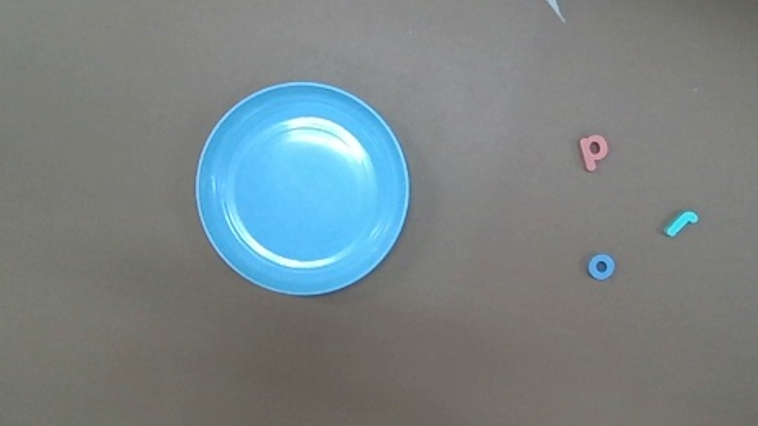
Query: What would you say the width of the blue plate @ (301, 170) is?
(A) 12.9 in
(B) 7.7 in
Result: B
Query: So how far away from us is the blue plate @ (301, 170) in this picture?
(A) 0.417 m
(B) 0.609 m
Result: B
